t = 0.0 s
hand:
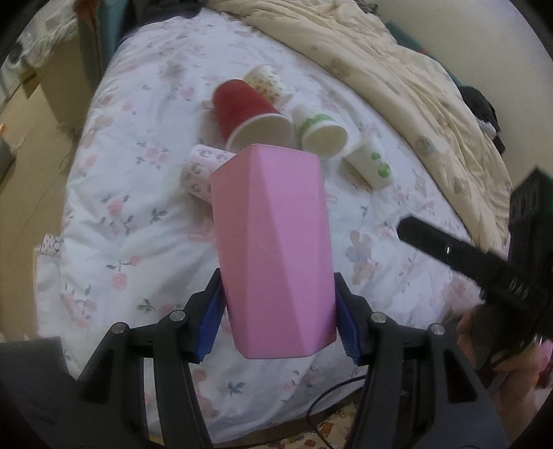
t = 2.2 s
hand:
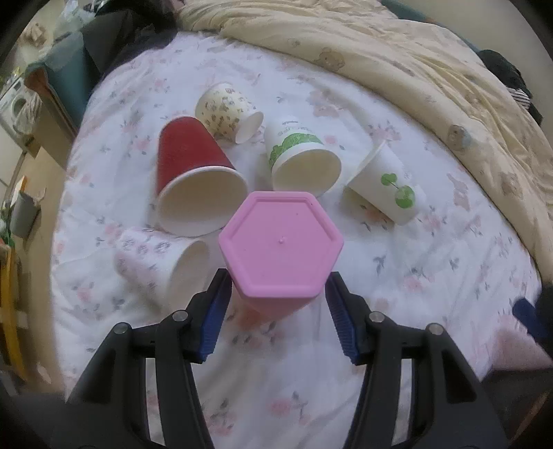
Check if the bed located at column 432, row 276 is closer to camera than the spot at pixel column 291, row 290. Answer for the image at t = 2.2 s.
No
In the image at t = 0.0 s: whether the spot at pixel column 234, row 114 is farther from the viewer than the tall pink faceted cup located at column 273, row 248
Yes
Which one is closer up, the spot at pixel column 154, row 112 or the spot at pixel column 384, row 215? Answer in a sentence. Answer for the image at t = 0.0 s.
It looks like the spot at pixel column 154, row 112 is nearer.
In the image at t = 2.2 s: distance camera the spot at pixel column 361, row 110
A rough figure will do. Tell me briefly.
Estimated at 30cm.
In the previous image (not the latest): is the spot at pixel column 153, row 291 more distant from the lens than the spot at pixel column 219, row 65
No
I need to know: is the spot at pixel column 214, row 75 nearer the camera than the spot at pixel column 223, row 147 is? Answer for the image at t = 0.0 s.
No
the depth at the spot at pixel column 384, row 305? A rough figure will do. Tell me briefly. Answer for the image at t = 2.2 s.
Depth: 19cm.
